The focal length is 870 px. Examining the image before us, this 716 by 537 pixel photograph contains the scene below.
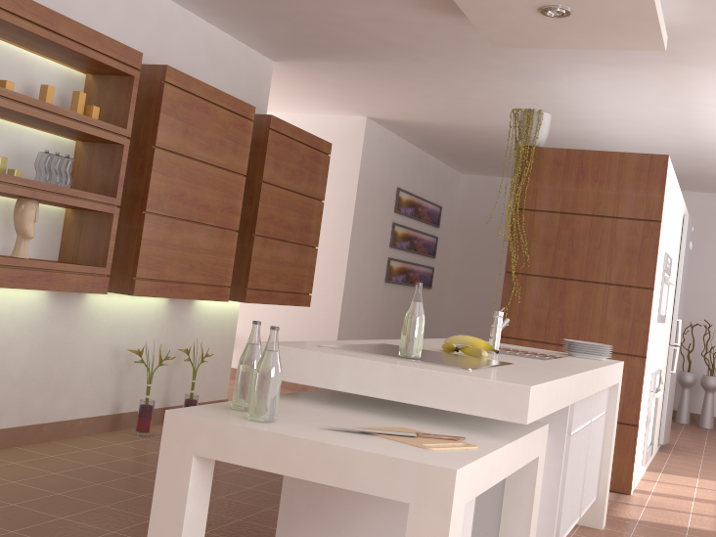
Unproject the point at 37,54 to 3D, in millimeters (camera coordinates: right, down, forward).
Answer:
(-1493, -1001, 4092)

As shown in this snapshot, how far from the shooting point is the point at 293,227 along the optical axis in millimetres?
5934

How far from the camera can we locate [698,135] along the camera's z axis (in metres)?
6.61

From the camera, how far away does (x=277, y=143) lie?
560 cm

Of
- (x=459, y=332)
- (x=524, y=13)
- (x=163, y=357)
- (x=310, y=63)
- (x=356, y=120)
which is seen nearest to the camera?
(x=524, y=13)

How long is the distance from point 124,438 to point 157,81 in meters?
1.95

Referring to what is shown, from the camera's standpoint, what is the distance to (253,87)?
5959mm

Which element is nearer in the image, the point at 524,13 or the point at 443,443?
the point at 443,443

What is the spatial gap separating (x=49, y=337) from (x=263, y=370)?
108 inches

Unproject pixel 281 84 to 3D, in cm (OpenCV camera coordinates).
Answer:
(-61, -146, 688)

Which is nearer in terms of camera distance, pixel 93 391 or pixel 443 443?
pixel 443 443

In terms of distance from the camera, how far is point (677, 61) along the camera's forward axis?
4.82 metres

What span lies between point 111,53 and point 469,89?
2.86m

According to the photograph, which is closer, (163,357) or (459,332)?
(163,357)

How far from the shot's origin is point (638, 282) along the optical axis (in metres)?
5.05

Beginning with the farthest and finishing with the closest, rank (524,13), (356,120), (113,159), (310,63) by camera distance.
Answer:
(356,120)
(310,63)
(113,159)
(524,13)

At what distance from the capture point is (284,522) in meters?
2.50

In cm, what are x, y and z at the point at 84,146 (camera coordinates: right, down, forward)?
(-136, -61, 436)

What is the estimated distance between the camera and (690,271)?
934cm

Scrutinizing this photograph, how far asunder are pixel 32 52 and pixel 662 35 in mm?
2952

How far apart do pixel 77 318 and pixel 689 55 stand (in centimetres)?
361

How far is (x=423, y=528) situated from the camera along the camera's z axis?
1.85 meters

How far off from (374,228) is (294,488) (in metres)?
5.75
